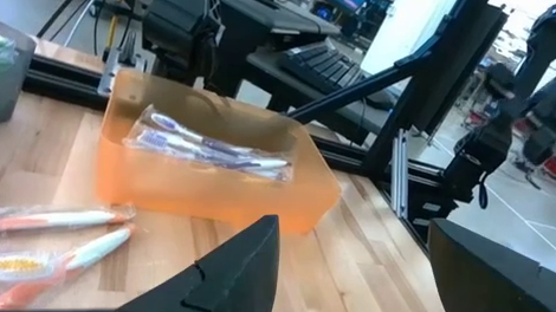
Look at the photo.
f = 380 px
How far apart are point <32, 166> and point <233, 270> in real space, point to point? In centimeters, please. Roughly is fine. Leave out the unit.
37
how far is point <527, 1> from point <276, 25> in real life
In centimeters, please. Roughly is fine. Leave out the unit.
432
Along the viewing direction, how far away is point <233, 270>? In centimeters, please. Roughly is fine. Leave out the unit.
7
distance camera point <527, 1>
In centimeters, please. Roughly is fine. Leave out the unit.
388
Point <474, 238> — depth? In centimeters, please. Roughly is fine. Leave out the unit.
8
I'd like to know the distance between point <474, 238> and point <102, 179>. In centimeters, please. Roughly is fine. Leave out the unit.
34
